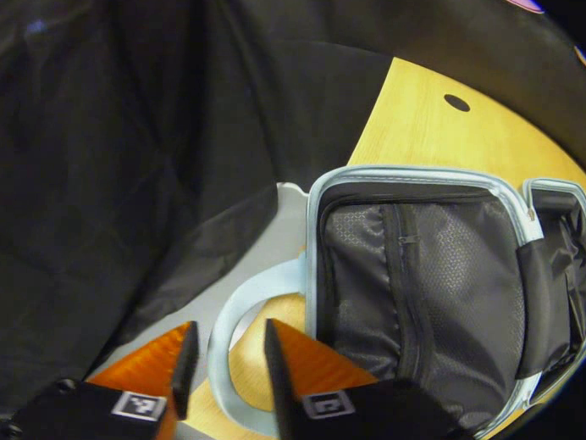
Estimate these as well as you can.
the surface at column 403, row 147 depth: 347 mm
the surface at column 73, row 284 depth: 356 mm
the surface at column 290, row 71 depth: 586 mm
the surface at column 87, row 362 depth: 458 mm
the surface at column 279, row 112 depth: 710 mm
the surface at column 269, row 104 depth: 680 mm
